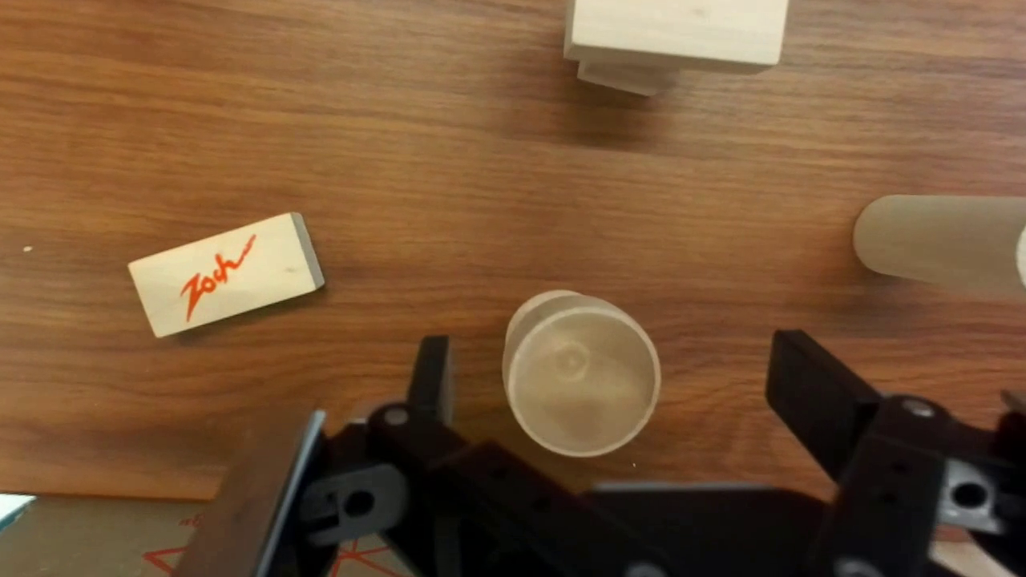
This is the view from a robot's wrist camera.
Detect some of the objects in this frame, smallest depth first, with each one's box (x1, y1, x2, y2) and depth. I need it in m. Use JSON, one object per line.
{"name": "translucent plastic cup", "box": [503, 290, 660, 457], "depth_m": 0.169}
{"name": "beige cylinder", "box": [854, 196, 1026, 296], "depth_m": 0.181}
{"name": "wooden block", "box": [578, 62, 679, 96], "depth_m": 0.214}
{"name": "wooden block", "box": [128, 213, 324, 337], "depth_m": 0.215}

